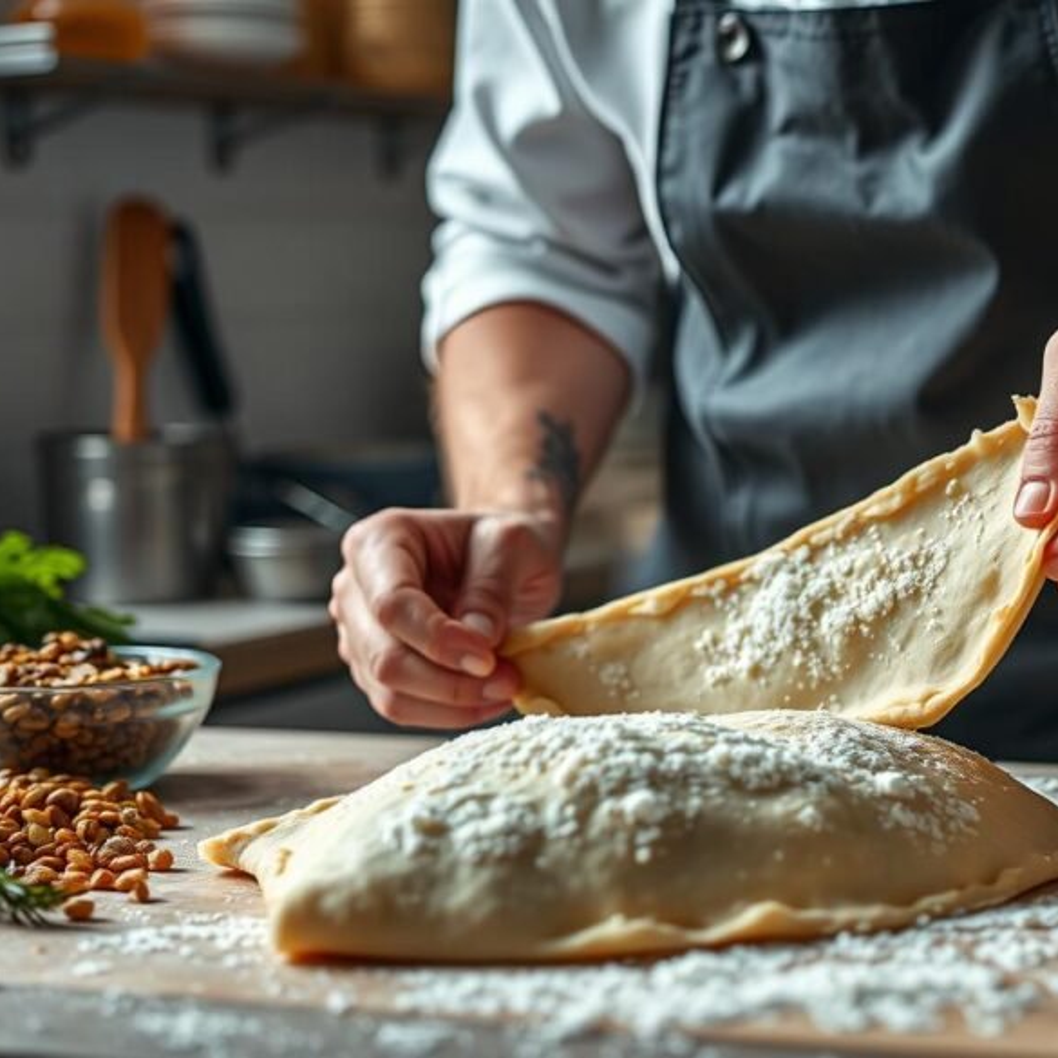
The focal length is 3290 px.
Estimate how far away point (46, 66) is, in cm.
211.2
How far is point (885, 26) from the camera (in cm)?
161.0
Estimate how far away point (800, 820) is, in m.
1.23
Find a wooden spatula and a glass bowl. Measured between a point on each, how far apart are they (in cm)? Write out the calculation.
Wooden spatula: at (134, 308), depth ≈ 227.5 cm
Glass bowl: at (53, 722), depth ≈ 143.0 cm
Difference in the image plane ≈ 26.9 cm
Depth difference = 227.5 − 143.0 = 84.5 cm
Distance = √(difference in the image plane² + depth difference²) = √(26.9² + 84.5²) = 88.7 cm
